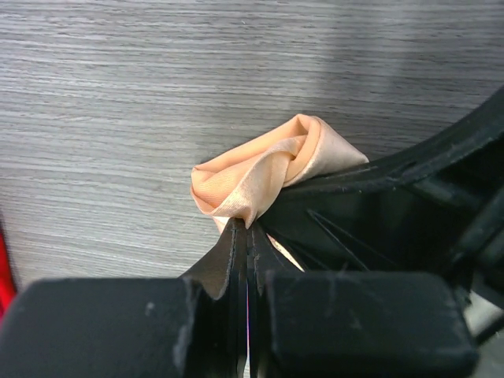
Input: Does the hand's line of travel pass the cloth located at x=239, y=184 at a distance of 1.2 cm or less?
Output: Nope
